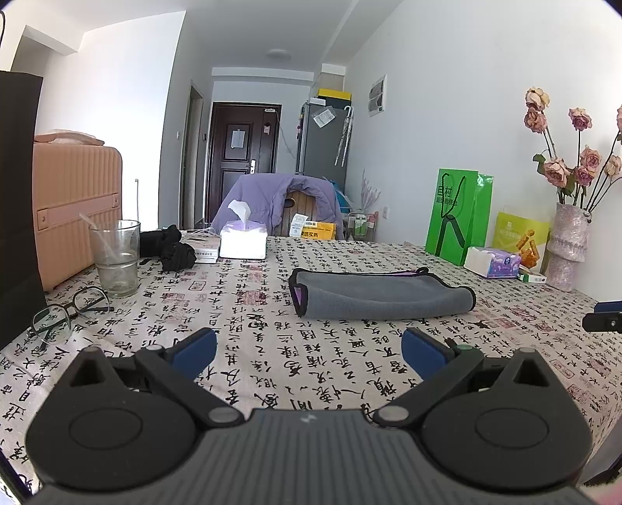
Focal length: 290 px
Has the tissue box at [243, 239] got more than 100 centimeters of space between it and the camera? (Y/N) N
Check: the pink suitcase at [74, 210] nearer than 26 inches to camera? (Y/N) Y
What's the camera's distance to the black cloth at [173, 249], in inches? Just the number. 20.0
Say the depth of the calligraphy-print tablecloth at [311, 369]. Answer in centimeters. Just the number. 28.5
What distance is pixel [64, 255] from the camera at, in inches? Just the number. 14.0
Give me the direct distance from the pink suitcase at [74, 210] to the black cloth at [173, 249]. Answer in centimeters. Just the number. 20.9
